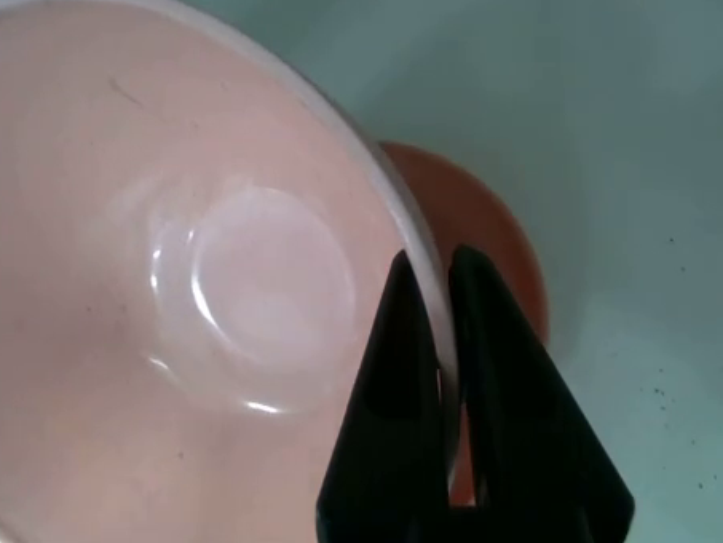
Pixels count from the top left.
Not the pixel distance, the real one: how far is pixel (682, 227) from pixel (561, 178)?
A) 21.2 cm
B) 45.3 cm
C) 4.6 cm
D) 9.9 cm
C)

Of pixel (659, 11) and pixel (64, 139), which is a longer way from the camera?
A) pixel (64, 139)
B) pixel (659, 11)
B)

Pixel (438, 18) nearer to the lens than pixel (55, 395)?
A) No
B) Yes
A)

